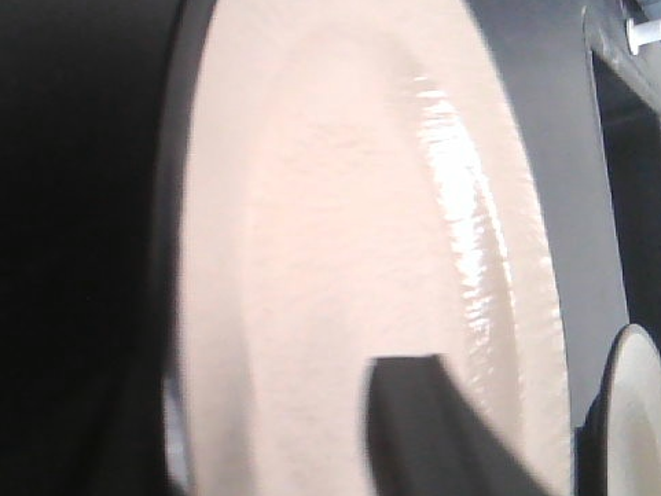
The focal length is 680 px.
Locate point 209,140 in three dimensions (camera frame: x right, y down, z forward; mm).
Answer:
(-19, -17, 106)

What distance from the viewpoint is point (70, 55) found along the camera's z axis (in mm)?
132

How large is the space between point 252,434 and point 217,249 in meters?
0.038

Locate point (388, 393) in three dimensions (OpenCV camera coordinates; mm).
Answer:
(8, 20, 93)

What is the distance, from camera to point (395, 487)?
0.080m

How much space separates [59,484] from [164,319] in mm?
24

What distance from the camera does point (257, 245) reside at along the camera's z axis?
0.146 meters

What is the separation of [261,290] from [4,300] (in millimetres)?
50

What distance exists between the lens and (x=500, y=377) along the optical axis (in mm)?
240

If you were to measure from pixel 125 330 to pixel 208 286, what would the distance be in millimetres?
37

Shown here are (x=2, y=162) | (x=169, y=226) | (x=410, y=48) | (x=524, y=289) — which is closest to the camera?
(x=169, y=226)

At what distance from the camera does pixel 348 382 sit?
6.56 inches

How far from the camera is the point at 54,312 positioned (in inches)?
4.82

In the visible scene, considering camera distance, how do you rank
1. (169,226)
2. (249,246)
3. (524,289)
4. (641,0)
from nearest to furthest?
1. (169,226)
2. (249,246)
3. (524,289)
4. (641,0)

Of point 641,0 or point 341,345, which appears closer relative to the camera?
point 341,345

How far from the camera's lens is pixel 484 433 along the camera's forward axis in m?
0.087

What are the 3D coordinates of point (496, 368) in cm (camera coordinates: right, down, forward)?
(5.7, 4.2, 24.0)

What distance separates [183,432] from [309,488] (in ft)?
0.206

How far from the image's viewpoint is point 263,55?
0.444 feet

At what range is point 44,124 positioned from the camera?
126 mm

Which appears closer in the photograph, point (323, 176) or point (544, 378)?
point (323, 176)

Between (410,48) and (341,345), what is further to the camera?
(410,48)
